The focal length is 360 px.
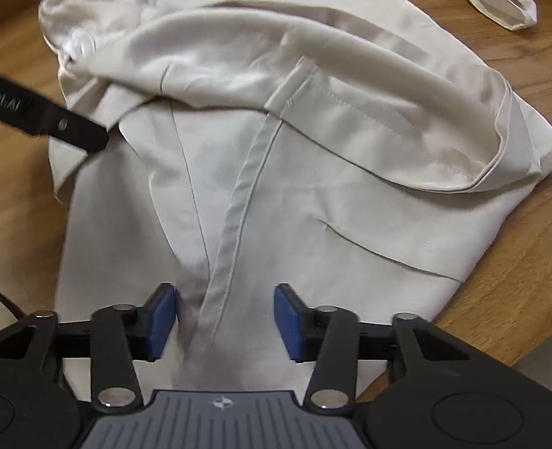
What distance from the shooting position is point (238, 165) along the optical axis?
0.577 feet

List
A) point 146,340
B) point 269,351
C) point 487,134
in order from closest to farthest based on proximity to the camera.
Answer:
point 146,340 < point 269,351 < point 487,134

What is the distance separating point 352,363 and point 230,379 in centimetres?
9.2

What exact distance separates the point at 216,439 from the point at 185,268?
0.387 feet

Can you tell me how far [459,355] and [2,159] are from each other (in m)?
0.354

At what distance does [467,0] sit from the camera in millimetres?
300

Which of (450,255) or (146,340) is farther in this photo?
(450,255)

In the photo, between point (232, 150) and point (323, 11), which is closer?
point (232, 150)

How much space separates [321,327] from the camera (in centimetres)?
9.3

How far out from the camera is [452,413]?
2.03 inches

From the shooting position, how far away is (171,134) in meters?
0.183

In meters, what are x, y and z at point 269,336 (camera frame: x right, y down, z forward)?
(-0.002, 0.049, 0.153)

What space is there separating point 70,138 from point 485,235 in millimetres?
237

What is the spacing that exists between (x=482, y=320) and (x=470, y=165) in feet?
0.284

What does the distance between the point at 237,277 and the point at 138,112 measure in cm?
10.9

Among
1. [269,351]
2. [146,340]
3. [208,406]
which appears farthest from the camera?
[269,351]

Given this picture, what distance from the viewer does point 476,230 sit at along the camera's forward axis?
7.07 inches

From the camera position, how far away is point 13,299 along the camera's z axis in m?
0.191

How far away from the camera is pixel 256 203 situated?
17.0 cm

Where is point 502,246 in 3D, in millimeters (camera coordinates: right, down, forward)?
(142, 16, 193)

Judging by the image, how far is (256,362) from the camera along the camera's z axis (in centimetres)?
15.0

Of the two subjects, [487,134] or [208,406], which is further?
[487,134]

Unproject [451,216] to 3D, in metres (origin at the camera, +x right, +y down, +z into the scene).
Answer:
(0.092, -0.003, 0.172)
